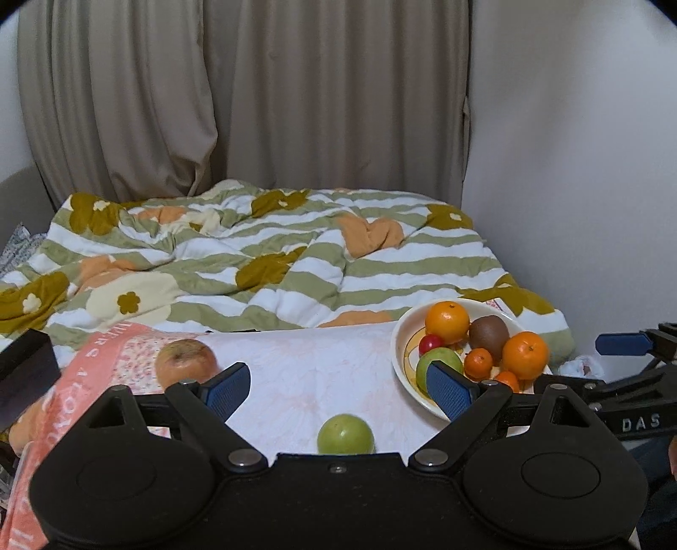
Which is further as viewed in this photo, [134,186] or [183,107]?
[134,186]

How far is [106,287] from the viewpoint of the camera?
2.259 feet

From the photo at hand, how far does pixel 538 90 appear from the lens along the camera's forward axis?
68.2 centimetres

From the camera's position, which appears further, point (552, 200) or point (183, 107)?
point (183, 107)

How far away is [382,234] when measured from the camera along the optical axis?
95.2 cm

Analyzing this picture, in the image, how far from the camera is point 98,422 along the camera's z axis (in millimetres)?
70

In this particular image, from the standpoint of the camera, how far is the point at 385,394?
1.109 feet

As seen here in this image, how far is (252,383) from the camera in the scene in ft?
1.129

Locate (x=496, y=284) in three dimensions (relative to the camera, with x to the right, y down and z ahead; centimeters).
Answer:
(40.4, -2.8, 74.0)

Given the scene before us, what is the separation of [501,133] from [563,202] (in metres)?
0.404

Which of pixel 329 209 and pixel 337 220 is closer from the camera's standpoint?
pixel 337 220

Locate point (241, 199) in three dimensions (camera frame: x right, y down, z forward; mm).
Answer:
(-371, -367, 1134)

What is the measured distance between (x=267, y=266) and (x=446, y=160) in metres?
1.018

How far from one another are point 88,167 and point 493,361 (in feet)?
5.564

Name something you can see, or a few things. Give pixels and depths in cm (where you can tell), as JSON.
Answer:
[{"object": "reddish apple", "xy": [185, 363], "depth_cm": 29.0}, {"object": "black box", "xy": [26, 368]}, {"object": "cream bowl", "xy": [400, 360], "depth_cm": 35.0}, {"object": "small green fruit", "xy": [346, 435], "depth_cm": 25.2}]

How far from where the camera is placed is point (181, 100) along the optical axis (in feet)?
3.160

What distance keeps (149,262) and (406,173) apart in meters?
1.186

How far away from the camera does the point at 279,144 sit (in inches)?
50.22
